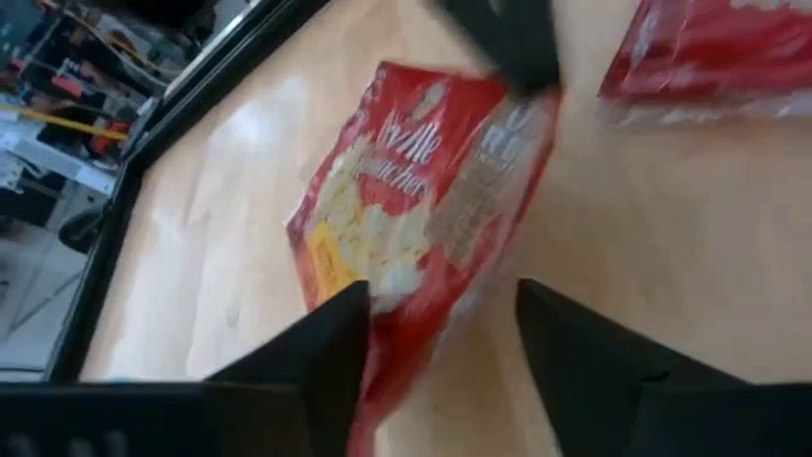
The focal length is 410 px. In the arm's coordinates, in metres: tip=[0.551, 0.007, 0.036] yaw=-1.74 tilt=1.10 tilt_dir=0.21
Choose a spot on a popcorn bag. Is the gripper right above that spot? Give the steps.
Popcorn bag: at (712, 64)
Going straight down, the gripper lands at: (447, 304)
Gap right in the image ≈ 0.083 m
Gap up in the image ≈ 0.062 m
Image right, in the arm's axes = (cos(yaw), sin(yaw)) = (cos(-1.74), sin(-1.74)) = (-0.168, -0.986)
Image up, in the arm's axes = (-sin(yaw), cos(yaw)) = (0.986, -0.168)
Move = gap right × image right + gap up × image up = 0.083 × (-0.168, -0.986) + 0.062 × (0.986, -0.168) = (0.047, -0.092) m
Goal = tip + move = (0.551, 0.007) + (0.047, -0.092) = (0.598, -0.085) m
Distance to move = √(0.047² + (-0.092)²) = 0.103 m
Lined up (within 0.02 m)? 0.103 ≥ 0.02, so no
